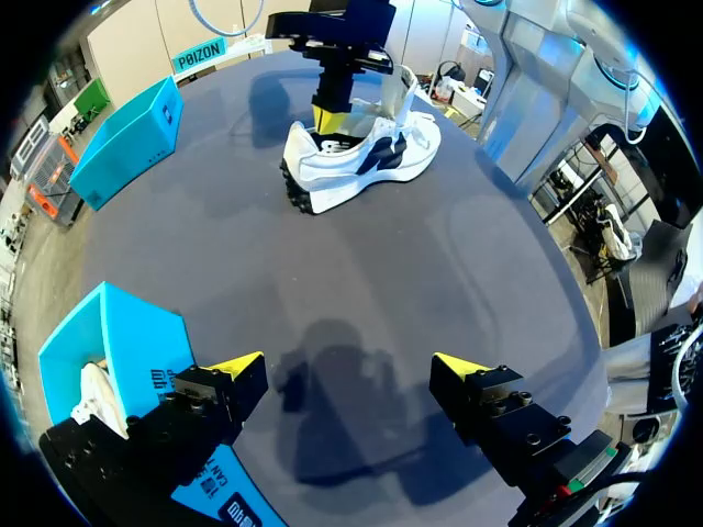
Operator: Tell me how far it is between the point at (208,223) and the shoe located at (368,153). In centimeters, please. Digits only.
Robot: 25.7
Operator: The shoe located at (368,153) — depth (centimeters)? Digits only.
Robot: 26.9
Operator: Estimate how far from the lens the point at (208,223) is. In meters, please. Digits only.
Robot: 0.307
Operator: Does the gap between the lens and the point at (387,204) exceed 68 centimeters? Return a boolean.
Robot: false
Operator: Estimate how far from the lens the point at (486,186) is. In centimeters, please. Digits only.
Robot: 36.5
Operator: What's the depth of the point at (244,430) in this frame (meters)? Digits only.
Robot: 0.205
